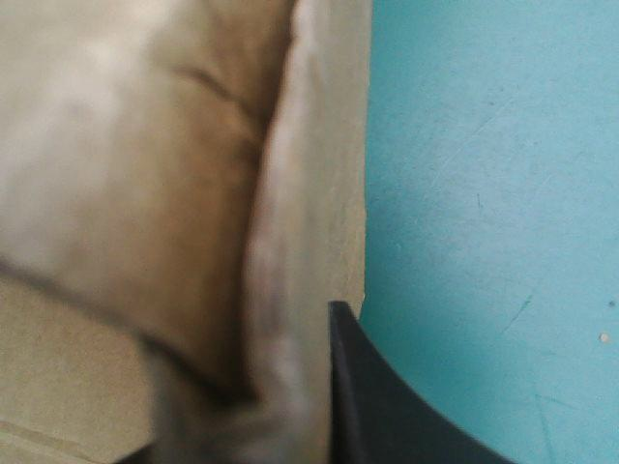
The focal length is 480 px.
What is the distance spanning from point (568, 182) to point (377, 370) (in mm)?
202

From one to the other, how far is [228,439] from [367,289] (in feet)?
0.665

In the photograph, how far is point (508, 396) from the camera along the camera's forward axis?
235mm

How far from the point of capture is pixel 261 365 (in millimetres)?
87

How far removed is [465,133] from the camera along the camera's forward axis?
261 millimetres

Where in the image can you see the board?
(192,192)

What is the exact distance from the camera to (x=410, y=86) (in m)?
0.274

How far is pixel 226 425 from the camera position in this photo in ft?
0.222

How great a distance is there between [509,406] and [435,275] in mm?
71

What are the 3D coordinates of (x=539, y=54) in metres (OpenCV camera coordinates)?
(0.123, -0.083, 0.258)

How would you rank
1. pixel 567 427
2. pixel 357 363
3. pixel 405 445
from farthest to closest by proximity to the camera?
pixel 567 427 → pixel 357 363 → pixel 405 445

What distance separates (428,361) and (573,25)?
0.631 ft

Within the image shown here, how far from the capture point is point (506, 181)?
0.252 meters

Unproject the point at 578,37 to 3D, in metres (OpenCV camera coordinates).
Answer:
(0.142, -0.091, 0.254)

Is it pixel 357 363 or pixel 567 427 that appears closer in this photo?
pixel 357 363

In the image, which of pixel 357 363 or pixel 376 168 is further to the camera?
pixel 376 168

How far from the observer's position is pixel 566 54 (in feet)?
0.834

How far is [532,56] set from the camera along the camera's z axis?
10.19 inches
